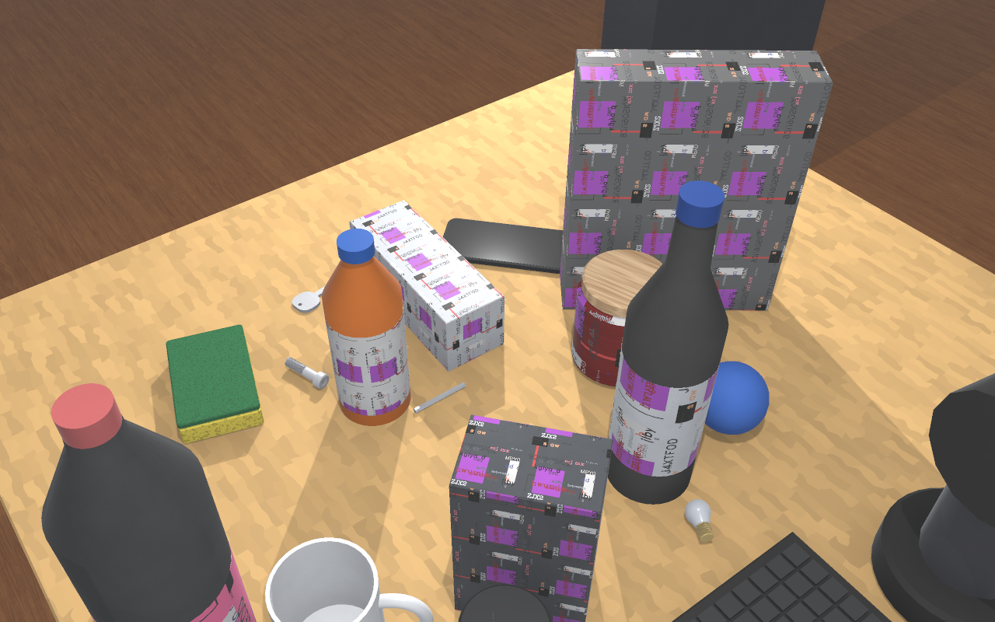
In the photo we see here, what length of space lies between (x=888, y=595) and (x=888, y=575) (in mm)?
18

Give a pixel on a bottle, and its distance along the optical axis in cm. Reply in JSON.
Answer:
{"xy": [366, 333], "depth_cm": 77.4}

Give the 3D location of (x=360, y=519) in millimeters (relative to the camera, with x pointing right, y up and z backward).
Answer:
(-116, -176, -782)

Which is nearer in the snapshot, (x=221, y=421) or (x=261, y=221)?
(x=221, y=421)

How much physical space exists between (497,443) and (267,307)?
42.4 centimetres

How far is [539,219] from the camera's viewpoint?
1.082 m

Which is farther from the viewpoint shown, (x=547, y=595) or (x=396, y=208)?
(x=396, y=208)

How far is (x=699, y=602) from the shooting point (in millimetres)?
715

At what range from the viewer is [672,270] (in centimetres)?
64.9

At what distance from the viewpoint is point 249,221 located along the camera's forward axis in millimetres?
1076

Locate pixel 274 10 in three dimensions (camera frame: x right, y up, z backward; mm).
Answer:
(-791, 1064, -3275)

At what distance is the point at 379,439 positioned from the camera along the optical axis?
844mm

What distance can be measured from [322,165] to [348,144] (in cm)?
12.4

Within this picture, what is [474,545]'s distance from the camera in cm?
65.3

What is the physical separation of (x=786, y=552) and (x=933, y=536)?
110mm

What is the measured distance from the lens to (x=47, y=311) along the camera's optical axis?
3.161 feet

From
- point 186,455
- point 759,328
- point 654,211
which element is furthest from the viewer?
point 759,328

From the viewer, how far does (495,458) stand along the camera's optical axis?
2.053ft

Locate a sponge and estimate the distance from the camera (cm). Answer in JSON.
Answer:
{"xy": [213, 384], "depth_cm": 85.4}
